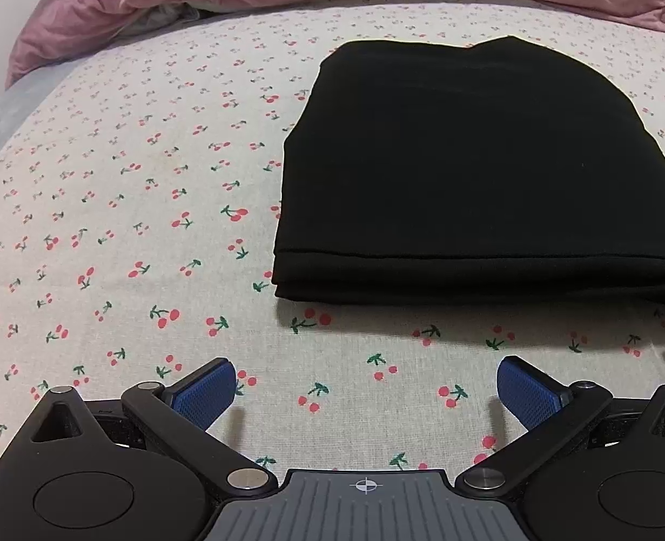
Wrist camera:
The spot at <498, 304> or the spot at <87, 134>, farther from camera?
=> spot at <87, 134>
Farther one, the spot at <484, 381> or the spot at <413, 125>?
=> spot at <413, 125>
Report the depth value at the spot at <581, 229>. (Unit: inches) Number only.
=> 6
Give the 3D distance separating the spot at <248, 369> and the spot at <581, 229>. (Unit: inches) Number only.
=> 6
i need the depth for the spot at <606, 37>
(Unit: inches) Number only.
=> 17
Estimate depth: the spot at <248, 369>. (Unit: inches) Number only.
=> 7
